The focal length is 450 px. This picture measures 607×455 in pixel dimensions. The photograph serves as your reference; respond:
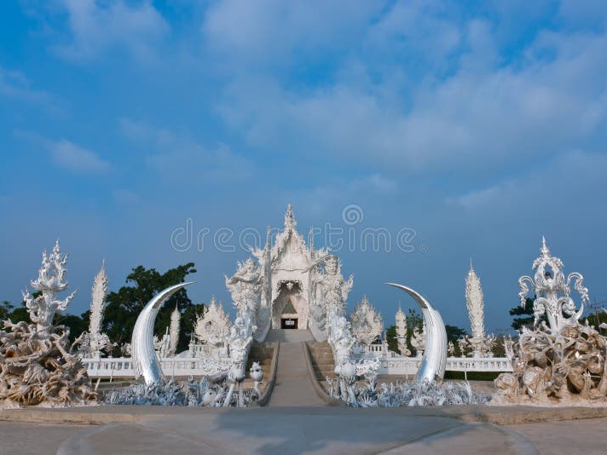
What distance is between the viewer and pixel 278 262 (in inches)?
1135

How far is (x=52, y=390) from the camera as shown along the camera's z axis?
7985 mm

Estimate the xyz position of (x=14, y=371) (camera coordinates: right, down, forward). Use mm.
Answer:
(-5200, 2588, 7963)

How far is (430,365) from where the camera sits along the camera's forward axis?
457 inches

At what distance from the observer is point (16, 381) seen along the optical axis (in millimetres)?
7870

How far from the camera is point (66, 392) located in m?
8.08

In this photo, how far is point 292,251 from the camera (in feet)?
95.9

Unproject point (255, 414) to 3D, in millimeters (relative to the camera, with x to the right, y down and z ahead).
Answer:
(-697, 2709, 6436)

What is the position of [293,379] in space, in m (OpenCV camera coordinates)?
(-0.31, 4.72, 13.80)

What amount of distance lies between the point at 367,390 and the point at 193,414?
4594mm

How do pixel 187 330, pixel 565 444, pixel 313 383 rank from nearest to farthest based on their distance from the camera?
pixel 565 444 < pixel 313 383 < pixel 187 330

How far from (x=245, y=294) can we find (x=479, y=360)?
10691 millimetres

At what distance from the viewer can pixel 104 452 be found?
4226 millimetres

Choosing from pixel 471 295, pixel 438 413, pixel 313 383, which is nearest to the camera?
pixel 438 413

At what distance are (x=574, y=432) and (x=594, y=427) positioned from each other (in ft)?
2.34

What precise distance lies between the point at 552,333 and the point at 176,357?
14934mm

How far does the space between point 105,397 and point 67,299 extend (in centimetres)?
216

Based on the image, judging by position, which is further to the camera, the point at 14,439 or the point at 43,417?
the point at 43,417

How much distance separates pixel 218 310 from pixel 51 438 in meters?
20.8

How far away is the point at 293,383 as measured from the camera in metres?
13.2

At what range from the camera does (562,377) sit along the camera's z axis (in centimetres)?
781

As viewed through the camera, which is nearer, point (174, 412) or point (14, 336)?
point (174, 412)

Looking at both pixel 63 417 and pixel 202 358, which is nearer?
pixel 63 417
